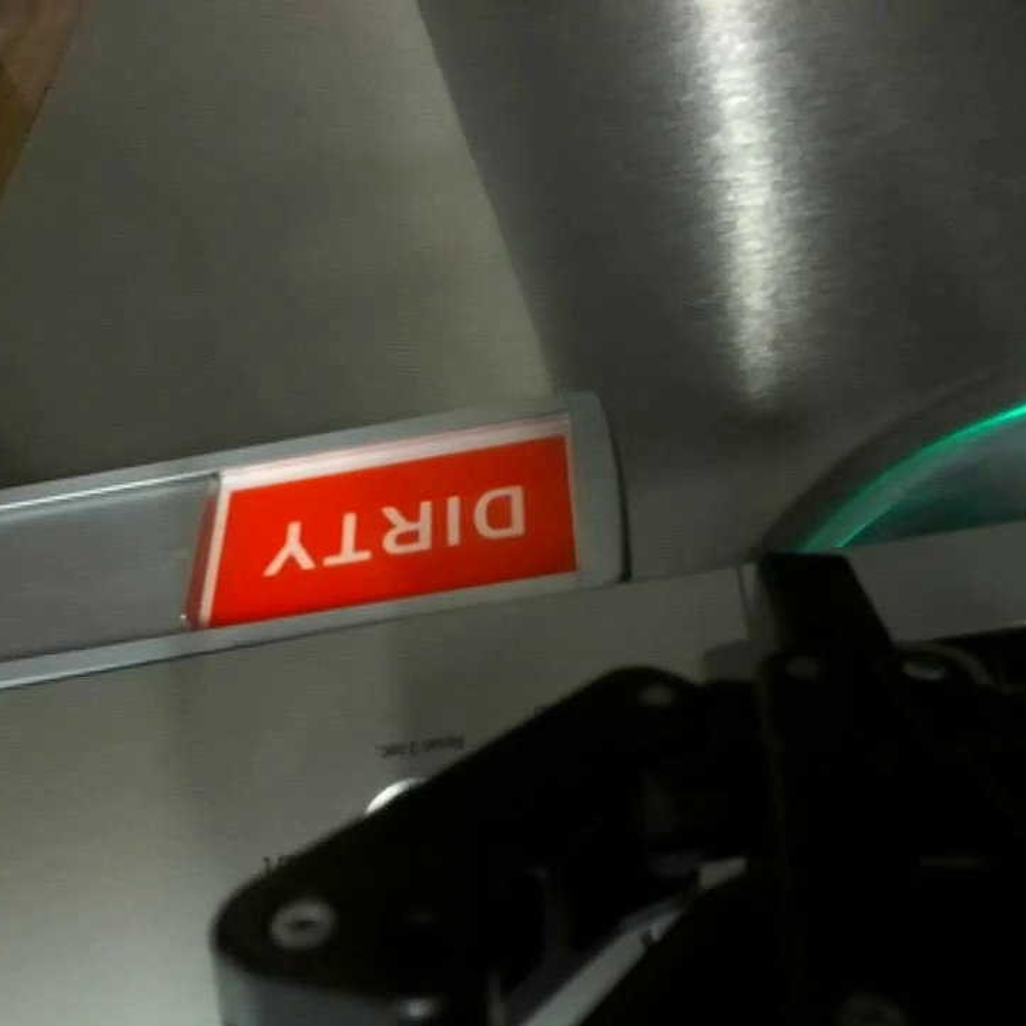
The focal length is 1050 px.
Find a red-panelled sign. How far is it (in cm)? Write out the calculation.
Location: (409, 517)
Edge pixels: (200, 550), (571, 494)
Span in pixels = sqrt((571 - 200)^2 + (550 - 494)^2) = 375 px
Actual span: about 7.9 cm
Distance = focal length * actual span / span in pixels = 1050 * 7.9 / 375 = 22.1 cm
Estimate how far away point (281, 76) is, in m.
0.338
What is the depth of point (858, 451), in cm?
21.8
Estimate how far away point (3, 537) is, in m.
0.229
